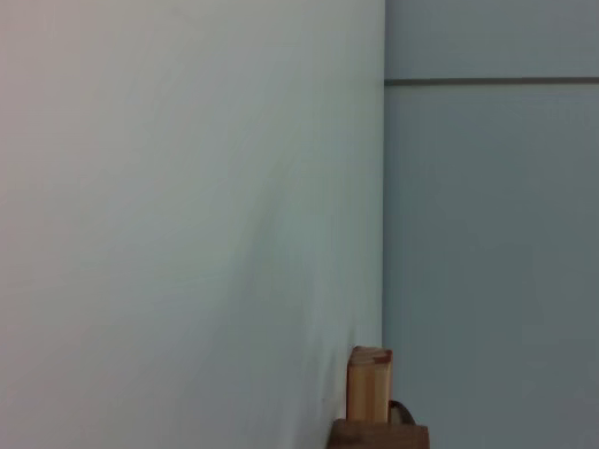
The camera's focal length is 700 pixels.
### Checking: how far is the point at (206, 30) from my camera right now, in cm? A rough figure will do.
8 centimetres

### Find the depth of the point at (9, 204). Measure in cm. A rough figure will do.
5 centimetres

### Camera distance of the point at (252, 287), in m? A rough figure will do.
0.11 metres

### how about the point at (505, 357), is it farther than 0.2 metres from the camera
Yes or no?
yes

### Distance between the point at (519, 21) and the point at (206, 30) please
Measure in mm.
376 millimetres

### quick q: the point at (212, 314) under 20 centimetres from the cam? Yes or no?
yes

